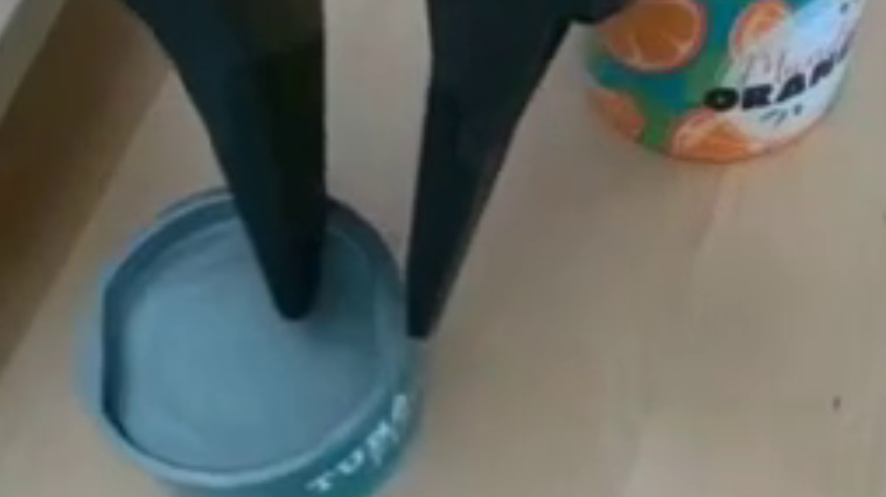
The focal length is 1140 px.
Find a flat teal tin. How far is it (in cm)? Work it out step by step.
Position in the image: (246, 379)
Endpoints: (89, 347), (413, 378)
Size in pixels = sqrt((413 - 89)**2 + (378 - 347)**2) = 325 px
Physical size ~ 6.1 cm
Distance = focal length * physical size / size in pixels = 1140 * 6.1 / 325 = 21.4 cm
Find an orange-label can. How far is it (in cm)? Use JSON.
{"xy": [719, 57], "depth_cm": 23.1}
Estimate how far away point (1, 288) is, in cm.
26.2
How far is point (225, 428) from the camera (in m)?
0.21
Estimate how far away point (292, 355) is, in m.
0.22
